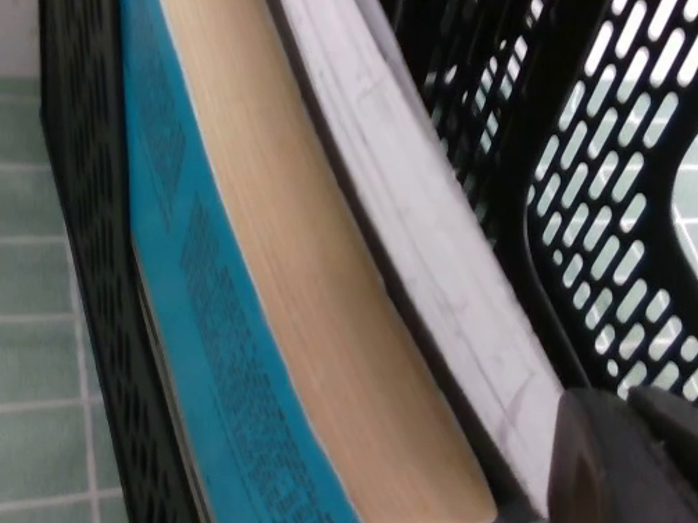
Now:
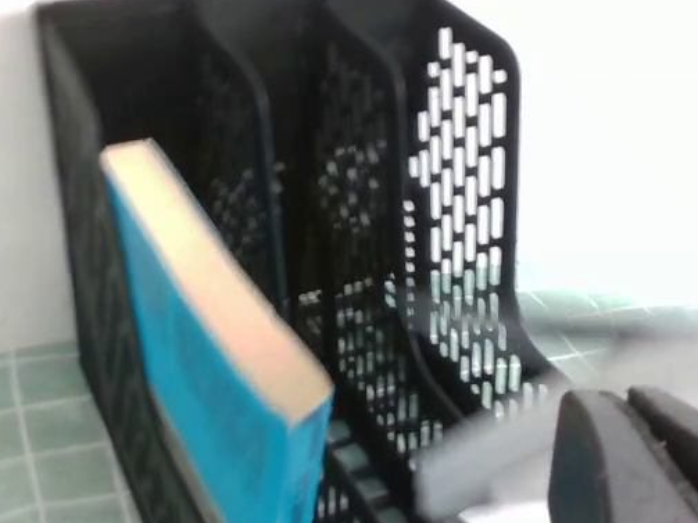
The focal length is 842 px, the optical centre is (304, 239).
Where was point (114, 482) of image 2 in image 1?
[69, 297]
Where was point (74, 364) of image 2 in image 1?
[32, 114]
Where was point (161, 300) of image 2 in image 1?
[183, 146]
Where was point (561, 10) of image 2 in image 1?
out of view
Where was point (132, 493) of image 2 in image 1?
[90, 318]
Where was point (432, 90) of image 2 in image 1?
out of view
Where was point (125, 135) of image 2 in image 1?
out of view
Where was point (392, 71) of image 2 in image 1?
out of view
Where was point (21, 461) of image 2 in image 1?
out of view
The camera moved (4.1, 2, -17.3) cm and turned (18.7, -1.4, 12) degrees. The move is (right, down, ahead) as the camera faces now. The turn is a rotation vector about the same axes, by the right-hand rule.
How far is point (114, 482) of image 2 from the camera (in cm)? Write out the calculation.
In image 1: (69, 297)
Lens distortion: small
Corrected for the turn = (69, 297) rotated by (-18.7, 1.4, -12) degrees = (120, 638)
Disparity in y = 638 − 482 = 156 px
Pixels from centre = 638 − 239 = 399 px
Depth = (focal length × move down − pixels from centre × move ahead) ÷ disparity = (842 × 2 − 399 × (-17.3)) ÷ 156 = (1684 − (-6902.7)) ÷ 156 = 8586.7 ÷ 156 = 55.0 cm
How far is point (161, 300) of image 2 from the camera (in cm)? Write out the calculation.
In image 1: (183, 146)
Lens distortion: small
Corrected for the turn = (183, 146) rotated by (-18.7, 1.4, -12) degrees = (214, 448)
Disparity in y = 448 − 300 = 148 px
Pixels from centre = 448 − 239 = 209 px
Depth = (focal length × move down − pixels from centre × move ahead) ÷ disparity = (842 × 2 − 209 × (-17.3)) ÷ 148 = (1684 − (-3615.7)) ÷ 148 = 5299.7 ÷ 148 = 35.8 cm
